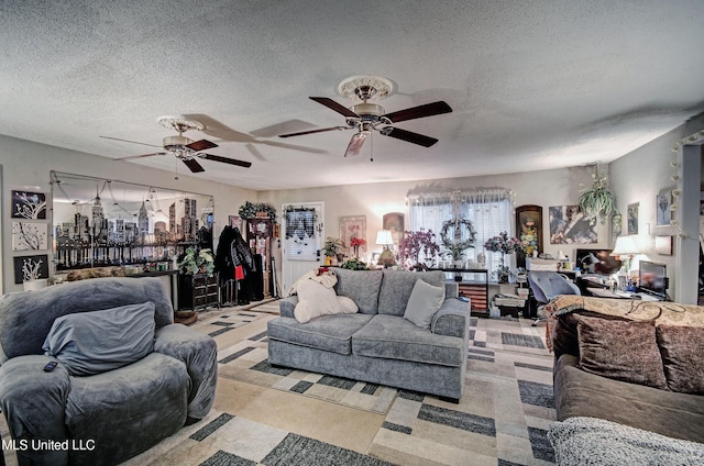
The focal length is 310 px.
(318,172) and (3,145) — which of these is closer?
(3,145)

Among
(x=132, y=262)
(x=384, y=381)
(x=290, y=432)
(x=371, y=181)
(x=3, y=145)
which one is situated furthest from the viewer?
(x=371, y=181)

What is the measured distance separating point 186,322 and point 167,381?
275 centimetres

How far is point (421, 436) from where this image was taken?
206 centimetres

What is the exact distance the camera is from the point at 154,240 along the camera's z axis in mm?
5012

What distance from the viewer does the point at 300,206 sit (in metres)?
6.98

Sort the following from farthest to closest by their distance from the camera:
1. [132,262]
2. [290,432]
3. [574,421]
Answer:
[132,262]
[290,432]
[574,421]

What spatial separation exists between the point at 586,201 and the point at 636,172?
0.74 meters

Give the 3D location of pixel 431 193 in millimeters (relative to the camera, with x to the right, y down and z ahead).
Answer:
(1511, -740, 5848)

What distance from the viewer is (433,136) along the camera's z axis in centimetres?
345

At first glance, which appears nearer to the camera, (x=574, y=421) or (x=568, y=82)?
(x=574, y=421)

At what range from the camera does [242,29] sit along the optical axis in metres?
1.65

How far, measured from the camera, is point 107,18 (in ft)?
5.08

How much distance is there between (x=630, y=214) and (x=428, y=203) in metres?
2.88

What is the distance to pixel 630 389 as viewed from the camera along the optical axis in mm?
1704

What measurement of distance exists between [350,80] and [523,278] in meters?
4.34

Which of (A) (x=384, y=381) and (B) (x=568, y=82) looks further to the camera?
(A) (x=384, y=381)

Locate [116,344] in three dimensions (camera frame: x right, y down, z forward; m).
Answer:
(-1.63, 0.77, 2.13)

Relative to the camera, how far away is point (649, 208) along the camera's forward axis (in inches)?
142

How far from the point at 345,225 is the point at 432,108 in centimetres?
465

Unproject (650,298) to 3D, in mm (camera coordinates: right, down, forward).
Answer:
(3124, 685, 3229)

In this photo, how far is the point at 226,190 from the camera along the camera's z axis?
6344 millimetres

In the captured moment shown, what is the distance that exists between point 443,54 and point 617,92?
5.26ft
